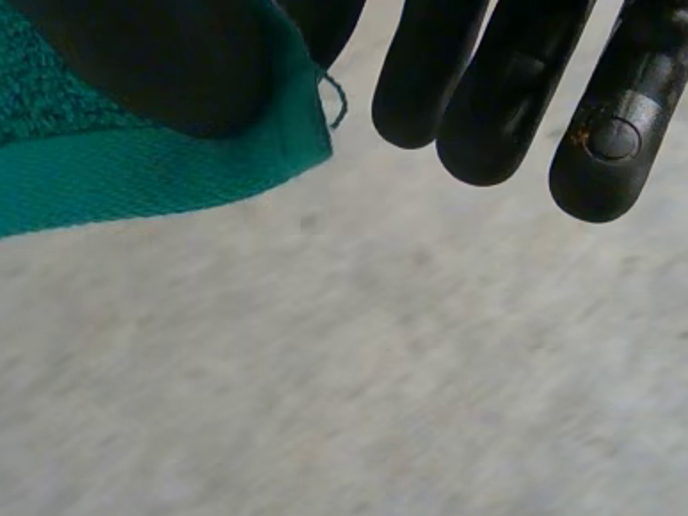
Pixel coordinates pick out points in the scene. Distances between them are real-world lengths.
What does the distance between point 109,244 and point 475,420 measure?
352 mm

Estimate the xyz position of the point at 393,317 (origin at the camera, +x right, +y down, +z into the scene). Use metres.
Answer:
(0.044, 0.051, 0.620)

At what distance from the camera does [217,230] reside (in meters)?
0.58

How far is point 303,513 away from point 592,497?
0.28m

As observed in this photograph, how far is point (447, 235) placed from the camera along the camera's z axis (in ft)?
2.08

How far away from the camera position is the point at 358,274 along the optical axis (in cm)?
61.1

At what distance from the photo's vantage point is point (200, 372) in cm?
57.3

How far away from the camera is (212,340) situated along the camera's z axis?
0.58m

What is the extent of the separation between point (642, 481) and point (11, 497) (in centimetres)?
56.2

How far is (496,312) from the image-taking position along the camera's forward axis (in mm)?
650

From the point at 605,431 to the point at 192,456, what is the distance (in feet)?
1.28

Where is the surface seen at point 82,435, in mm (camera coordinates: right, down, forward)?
(-196, 132, 549)

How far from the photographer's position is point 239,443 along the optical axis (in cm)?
58.2

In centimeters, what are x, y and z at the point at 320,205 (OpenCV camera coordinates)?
(-1.9, -4.6, 60.2)

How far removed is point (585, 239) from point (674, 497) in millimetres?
277

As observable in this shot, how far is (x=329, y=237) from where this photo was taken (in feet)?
1.98

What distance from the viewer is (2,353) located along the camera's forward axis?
53.4cm

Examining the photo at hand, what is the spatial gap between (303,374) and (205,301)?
4.01 inches
